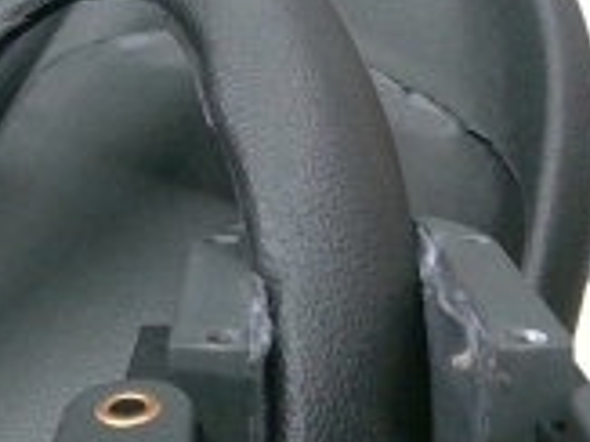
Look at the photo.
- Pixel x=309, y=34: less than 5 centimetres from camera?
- No.
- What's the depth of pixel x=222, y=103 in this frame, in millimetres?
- 95 millimetres.
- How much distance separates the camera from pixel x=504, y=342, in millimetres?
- 73 millimetres.
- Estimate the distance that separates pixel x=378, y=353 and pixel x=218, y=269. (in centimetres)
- 2.0 centimetres.
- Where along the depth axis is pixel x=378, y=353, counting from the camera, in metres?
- 0.085 metres.
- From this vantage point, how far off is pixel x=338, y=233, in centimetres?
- 8.8 centimetres.
